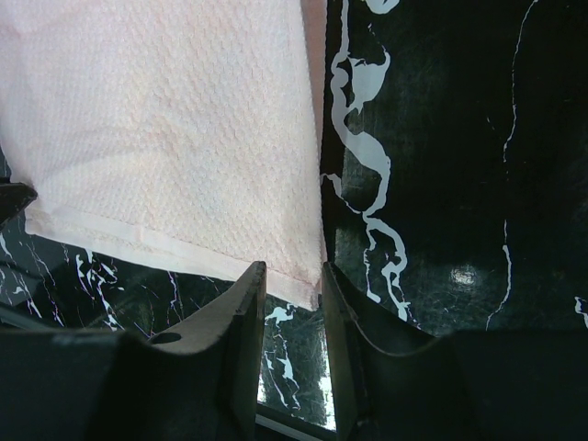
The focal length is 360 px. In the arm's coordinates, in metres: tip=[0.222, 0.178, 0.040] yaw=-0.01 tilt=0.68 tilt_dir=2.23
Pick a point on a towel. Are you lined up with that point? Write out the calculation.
Towel: at (160, 119)
Where the gripper would land if lowered straight down: (317, 249)
Error right in the image ≈ -0.086 m
Error up in the image ≈ 0.058 m
Image right, in the arm's axes = (cos(yaw), sin(yaw)) = (cos(-0.01), sin(-0.01)) = (1.000, -0.010)
Image up, in the arm's axes = (-sin(yaw), cos(yaw)) = (0.010, 1.000)
Move = error right · image right + error up · image up = -0.086 · (1.000, -0.010) + 0.058 · (0.010, 1.000) = (-0.085, 0.059) m
Goal = tip + move = (0.222, 0.178) + (-0.085, 0.059) = (0.137, 0.237) m
Distance to move = √((-0.085)² + 0.059²) = 0.103 m
Lined up (within 0.02 m)? 0.103 ≥ 0.02, so no
